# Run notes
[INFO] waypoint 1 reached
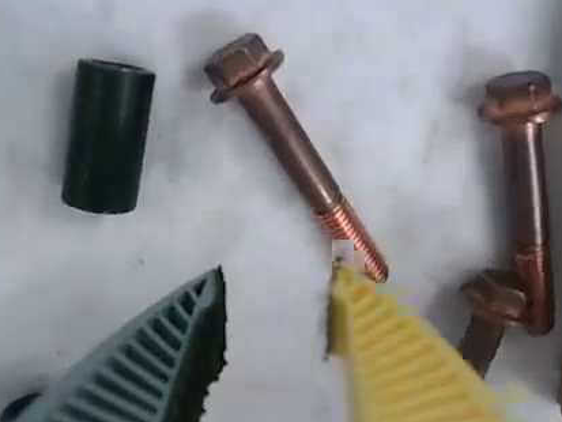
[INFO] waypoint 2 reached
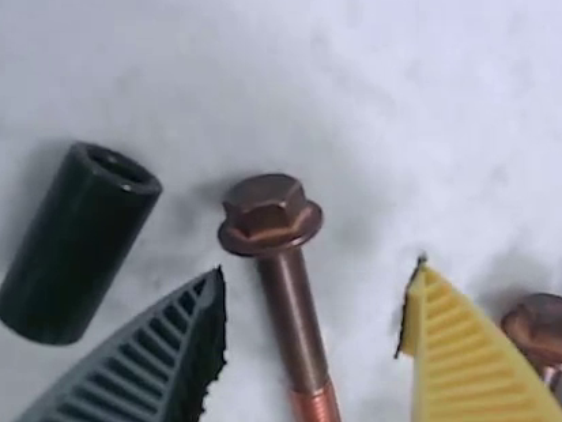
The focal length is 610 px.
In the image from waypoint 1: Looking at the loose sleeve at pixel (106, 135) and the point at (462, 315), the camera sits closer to the loose sleeve at pixel (106, 135).
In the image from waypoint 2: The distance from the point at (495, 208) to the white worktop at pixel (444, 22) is 4 cm.
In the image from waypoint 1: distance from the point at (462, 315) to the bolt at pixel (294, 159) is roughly 7 cm
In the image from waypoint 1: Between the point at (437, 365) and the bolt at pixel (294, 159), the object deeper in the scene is the bolt at pixel (294, 159).
